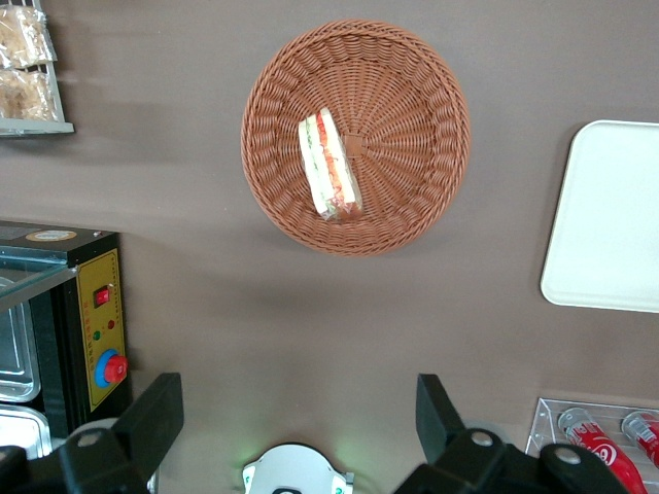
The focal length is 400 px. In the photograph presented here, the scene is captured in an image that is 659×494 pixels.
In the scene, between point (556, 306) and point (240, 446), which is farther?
point (240, 446)

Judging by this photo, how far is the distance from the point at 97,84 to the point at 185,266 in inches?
11.34

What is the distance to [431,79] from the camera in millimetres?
495

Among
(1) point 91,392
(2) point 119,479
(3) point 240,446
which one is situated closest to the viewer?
(2) point 119,479

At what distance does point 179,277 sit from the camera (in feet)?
2.094

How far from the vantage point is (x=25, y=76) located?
1.721 ft

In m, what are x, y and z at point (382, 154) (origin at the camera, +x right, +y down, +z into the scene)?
(0.069, -0.135, 0.552)

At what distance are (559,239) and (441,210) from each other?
0.199 meters

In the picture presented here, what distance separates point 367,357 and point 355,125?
0.364 m

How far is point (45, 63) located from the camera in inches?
20.89

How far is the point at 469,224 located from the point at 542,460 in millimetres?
516

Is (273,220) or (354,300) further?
(354,300)

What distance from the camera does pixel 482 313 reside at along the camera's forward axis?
619 millimetres

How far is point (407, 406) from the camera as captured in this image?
26.51 inches

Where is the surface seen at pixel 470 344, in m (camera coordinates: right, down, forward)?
(0.219, 0.146, 0.635)

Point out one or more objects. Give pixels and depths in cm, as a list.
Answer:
- black control box (99,328): 59.0 cm
- sandwich (330,167): 47.5 cm

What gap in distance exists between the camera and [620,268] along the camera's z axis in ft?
1.911

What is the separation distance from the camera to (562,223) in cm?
57.1
